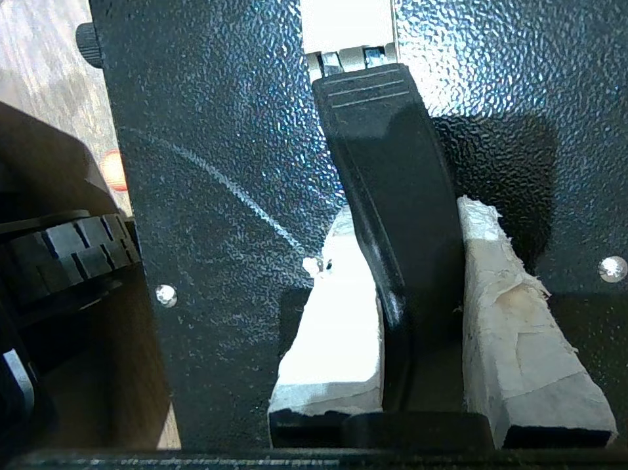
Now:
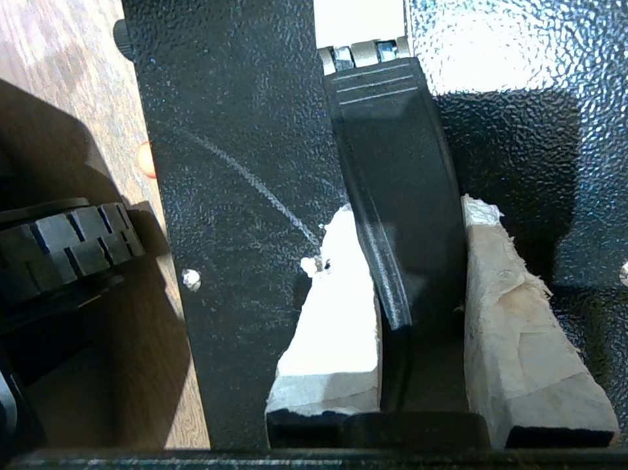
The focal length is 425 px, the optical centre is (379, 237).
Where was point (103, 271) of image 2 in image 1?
[105, 275]
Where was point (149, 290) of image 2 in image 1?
[144, 296]
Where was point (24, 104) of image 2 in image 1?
[28, 127]
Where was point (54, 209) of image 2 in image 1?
[61, 219]
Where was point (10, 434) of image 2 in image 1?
[27, 416]
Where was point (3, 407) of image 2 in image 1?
[22, 391]
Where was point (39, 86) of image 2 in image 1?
[43, 110]
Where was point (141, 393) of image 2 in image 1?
[136, 392]
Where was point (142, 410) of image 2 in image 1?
[137, 408]
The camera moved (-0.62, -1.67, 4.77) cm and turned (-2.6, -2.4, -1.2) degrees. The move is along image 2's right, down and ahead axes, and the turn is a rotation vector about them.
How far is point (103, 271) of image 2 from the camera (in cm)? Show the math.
Match in image 1: (105, 275)
Lens distortion: small
Without the rotation = (105, 275) rotated by (2.6, 2.4, 1.2) degrees = (130, 250)
Shift in x = 130 - 103 = 27 px
Pixels from centre = 130 - 379 = -249 px
Depth = (focal length * move right - pixels from centre * move ahead) / shift = (425 * (-0.62) - (-249) * 4.77) / 27 = (-263.5 - (-1187.73)) / 27 = 924.23 / 27 = 34.2 cm
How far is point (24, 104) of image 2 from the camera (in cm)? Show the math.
Match in image 1: (28, 127)
Lens distortion: small
Without the rotation = (28, 127) rotated by (2.6, 2.4, 1.2) degrees = (55, 103)
Shift in x = 55 - 24 = 31 px
Pixels from centre = 55 - 379 = -324 px
Depth = (focal length * move right - pixels from centre * move ahead) / shift = (425 * (-0.62) - (-324) * 4.77) / 31 = (-263.5 - (-1545.48)) / 31 = 1281.98 / 31 = 41.4 cm
